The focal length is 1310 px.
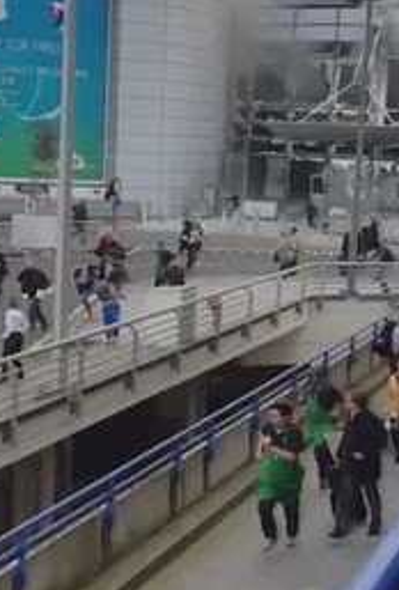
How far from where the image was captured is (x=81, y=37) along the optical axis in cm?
6032

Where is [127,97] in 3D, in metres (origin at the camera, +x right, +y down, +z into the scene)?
(-3.40, -9.26, 61.44)

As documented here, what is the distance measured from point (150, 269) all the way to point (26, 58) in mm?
22630

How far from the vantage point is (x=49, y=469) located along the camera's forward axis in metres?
17.0

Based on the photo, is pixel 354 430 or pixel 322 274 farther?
pixel 322 274

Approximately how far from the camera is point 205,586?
11.4 meters

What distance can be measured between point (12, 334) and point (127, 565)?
7.05 m

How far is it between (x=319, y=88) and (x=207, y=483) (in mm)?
53692

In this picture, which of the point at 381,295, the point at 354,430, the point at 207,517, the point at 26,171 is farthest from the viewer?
the point at 26,171

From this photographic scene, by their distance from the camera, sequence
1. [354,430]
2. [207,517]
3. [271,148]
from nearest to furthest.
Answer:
[354,430] < [207,517] < [271,148]

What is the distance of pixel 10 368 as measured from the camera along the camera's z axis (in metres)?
15.2

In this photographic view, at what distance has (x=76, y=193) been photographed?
60000 mm

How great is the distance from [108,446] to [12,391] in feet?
21.8

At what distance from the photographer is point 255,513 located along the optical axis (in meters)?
13.7

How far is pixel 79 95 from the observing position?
60.3 m

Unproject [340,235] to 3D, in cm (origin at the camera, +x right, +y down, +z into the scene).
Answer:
(559, -237, 5236)

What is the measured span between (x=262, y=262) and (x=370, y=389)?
19941 millimetres

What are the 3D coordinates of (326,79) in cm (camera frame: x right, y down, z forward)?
(636, -1080, 6616)

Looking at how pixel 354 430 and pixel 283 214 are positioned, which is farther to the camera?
pixel 283 214

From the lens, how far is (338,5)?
212 feet

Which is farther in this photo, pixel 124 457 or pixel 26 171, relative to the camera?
pixel 26 171

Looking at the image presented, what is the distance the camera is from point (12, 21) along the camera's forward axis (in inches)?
2256

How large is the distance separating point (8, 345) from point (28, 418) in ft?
8.91
